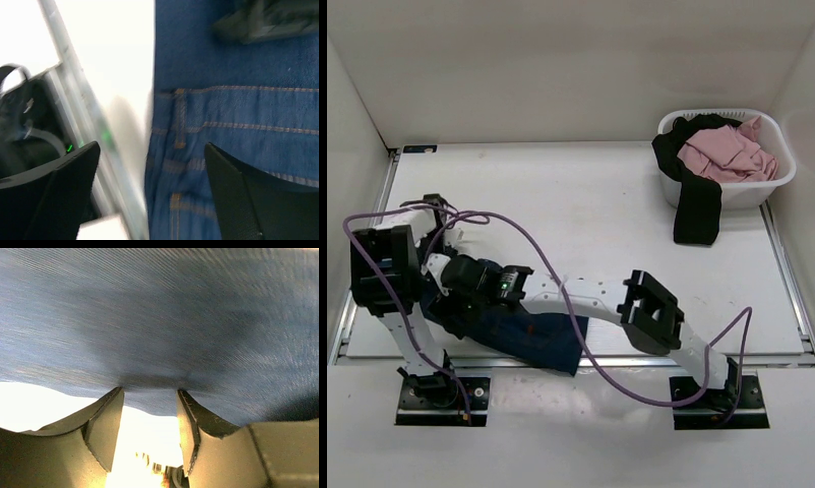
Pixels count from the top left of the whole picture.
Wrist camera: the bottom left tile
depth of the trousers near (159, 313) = 9 cm.
